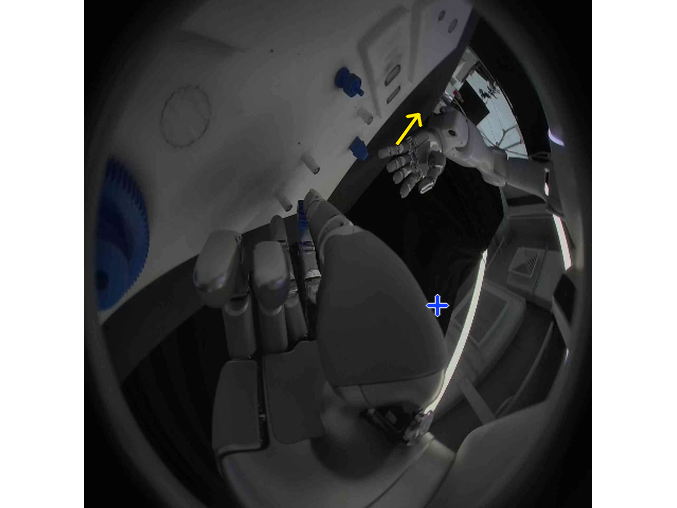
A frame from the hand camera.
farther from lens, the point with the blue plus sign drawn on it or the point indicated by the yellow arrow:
The point with the blue plus sign drawn on it.
